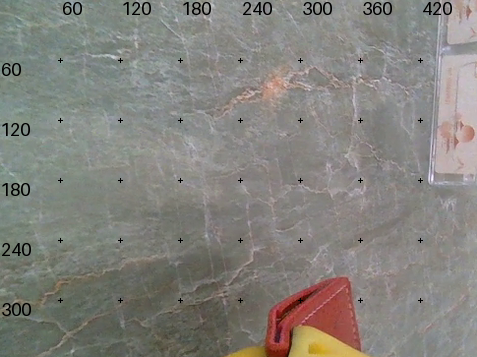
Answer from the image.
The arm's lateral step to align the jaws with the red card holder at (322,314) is 13 millimeters right.
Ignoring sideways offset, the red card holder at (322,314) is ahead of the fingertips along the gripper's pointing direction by 21 millimeters.
